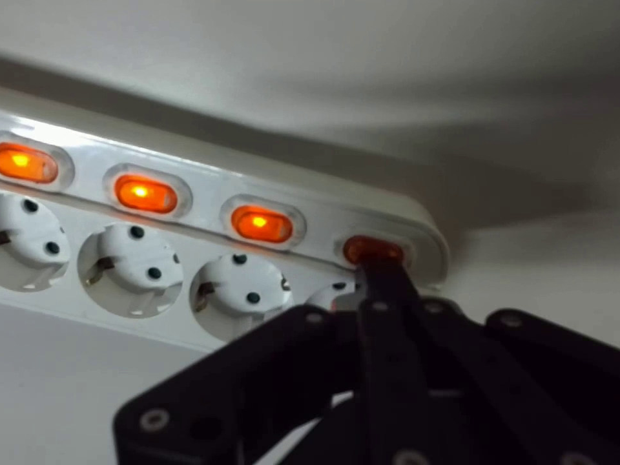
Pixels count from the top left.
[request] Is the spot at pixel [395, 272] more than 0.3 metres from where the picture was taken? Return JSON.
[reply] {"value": false}
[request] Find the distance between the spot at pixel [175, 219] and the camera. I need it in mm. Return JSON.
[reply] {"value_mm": 169}
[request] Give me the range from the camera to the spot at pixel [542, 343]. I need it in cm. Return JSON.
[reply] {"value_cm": 11.3}
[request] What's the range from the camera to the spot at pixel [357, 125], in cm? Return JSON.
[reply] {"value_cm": 18.9}
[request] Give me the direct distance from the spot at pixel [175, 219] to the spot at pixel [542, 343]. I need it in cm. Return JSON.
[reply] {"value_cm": 12.1}
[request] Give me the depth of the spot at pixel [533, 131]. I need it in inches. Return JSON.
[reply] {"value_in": 7.5}
